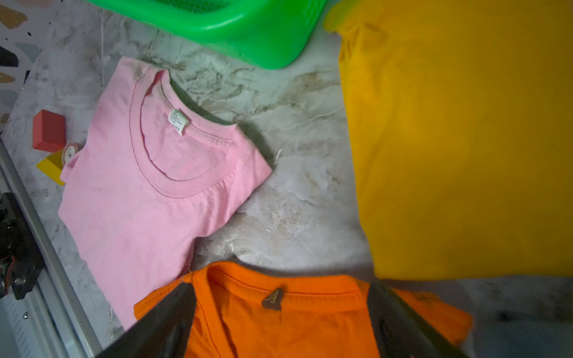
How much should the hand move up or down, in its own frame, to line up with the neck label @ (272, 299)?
Down 7.0 centimetres
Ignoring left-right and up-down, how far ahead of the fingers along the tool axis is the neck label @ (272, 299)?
4.4 centimetres
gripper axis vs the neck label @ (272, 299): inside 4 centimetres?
No
